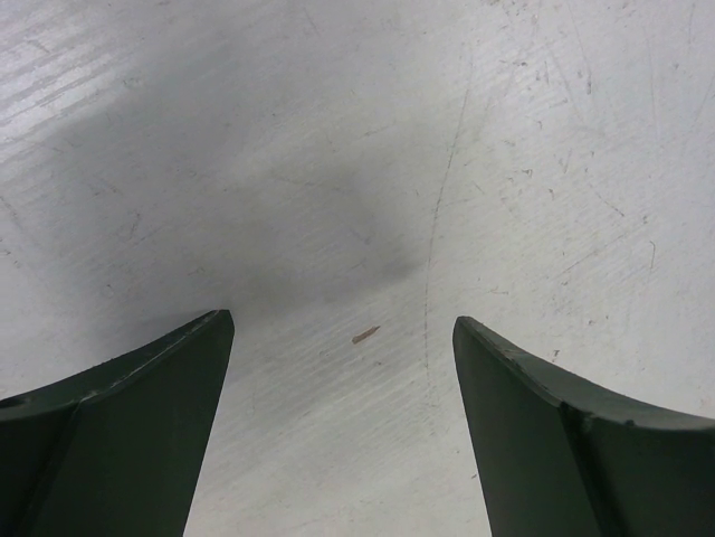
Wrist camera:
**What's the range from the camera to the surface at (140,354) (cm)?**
10.2 cm.

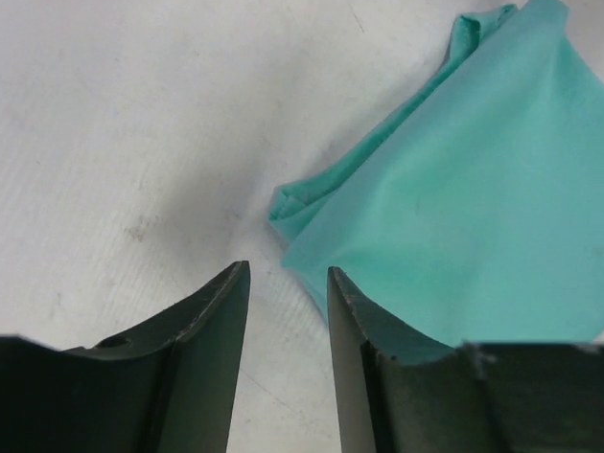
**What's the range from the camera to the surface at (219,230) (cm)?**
23.0 cm.

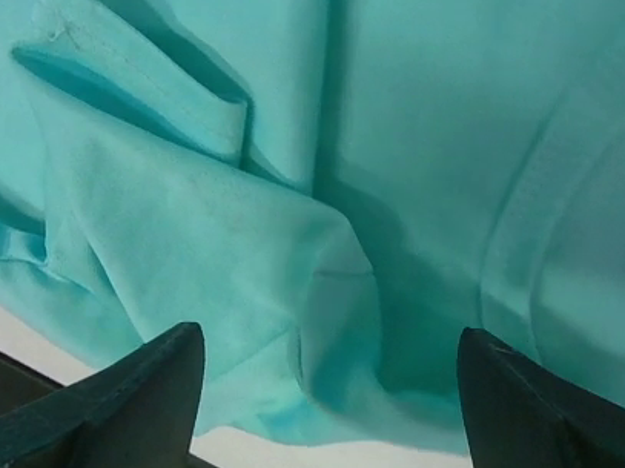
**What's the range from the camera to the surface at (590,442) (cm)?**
7.5 cm.

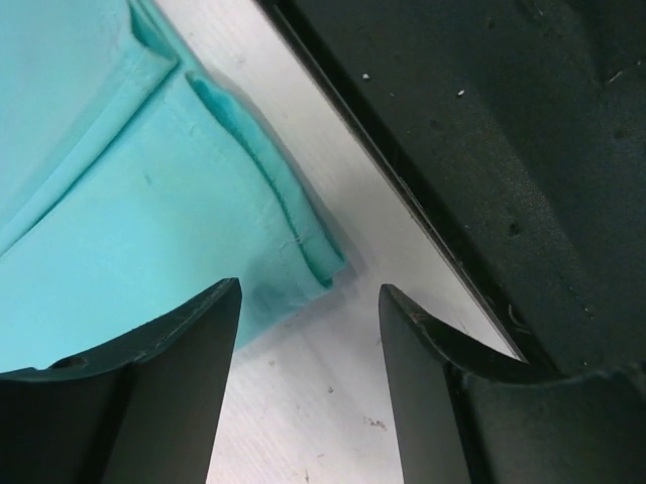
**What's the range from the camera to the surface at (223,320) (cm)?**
12.8 cm.

